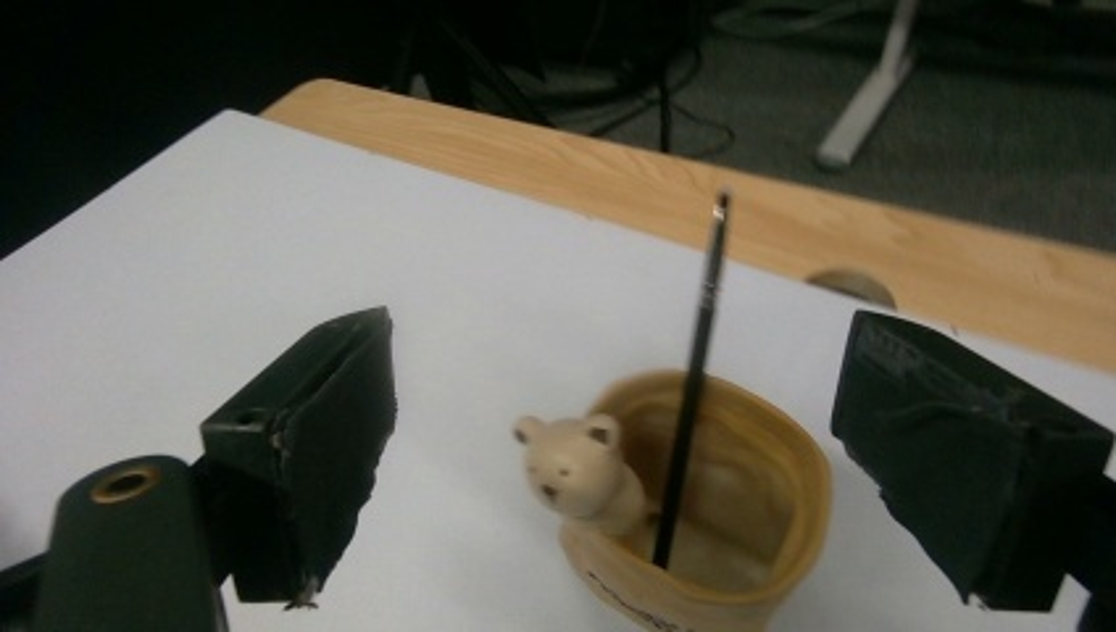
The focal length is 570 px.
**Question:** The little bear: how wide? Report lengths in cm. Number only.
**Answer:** 2.4

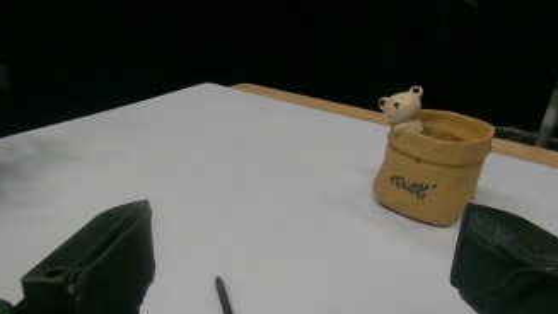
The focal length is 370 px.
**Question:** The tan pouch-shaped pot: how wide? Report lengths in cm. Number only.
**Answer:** 7.3

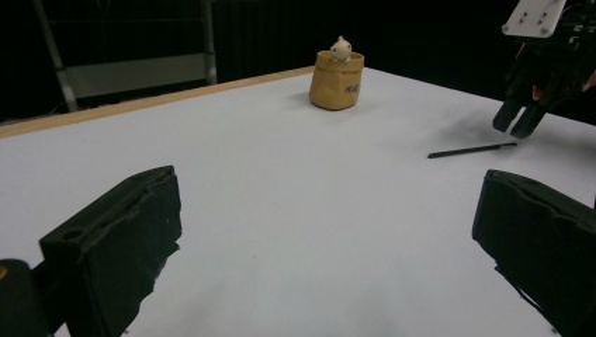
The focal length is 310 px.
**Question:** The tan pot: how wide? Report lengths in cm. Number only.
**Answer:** 7.6

